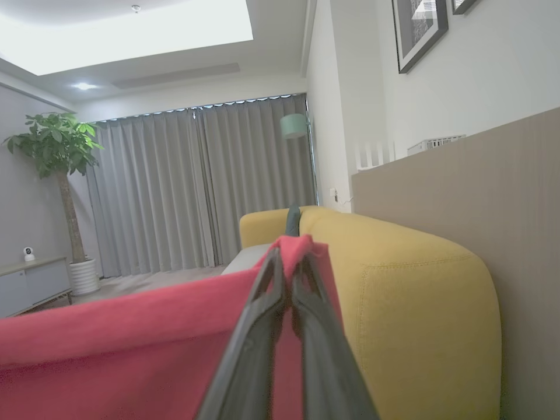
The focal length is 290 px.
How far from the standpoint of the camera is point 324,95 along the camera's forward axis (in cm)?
241.4

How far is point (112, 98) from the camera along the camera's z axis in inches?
149.81

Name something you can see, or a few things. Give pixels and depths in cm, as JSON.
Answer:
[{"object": "red garment", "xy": [87, 344], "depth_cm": 10.5}, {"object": "yellow sofa", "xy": [413, 303], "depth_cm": 52.1}, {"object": "potted tree", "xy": [57, 145], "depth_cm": 297.3}]

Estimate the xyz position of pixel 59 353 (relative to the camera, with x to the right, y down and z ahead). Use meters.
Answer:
(-0.085, 0.055, 0.106)

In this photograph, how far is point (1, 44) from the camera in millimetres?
2662

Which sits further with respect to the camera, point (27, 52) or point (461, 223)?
point (27, 52)

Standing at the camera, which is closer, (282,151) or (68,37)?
(68,37)

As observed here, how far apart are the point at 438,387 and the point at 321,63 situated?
2.448 metres

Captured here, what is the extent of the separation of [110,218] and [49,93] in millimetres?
1607

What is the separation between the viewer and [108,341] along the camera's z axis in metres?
0.105

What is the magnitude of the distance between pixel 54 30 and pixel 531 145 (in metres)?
3.642

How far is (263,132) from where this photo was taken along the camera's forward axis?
3.825 meters

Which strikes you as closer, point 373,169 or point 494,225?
point 494,225

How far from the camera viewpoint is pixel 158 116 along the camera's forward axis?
3.832 m

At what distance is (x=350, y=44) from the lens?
1.824 m

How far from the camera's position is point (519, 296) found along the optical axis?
513 millimetres

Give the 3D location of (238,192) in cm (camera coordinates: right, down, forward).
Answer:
(-55.4, -23.3, 385.3)

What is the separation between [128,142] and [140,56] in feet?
3.999
